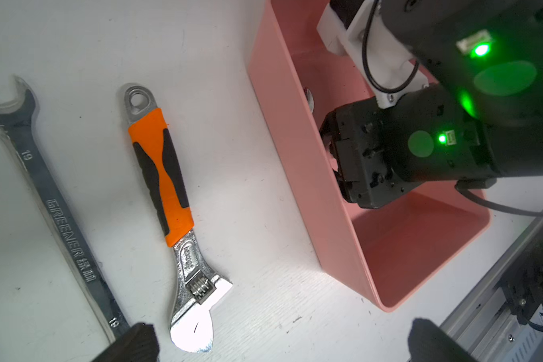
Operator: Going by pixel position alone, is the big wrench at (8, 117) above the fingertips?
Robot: Yes.
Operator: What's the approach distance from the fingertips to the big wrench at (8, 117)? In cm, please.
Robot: 11.8 cm.
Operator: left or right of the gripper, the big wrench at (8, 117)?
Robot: Left.
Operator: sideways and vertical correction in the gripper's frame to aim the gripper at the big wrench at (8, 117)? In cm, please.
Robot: 18.7 cm to the left and 4.3 cm up.
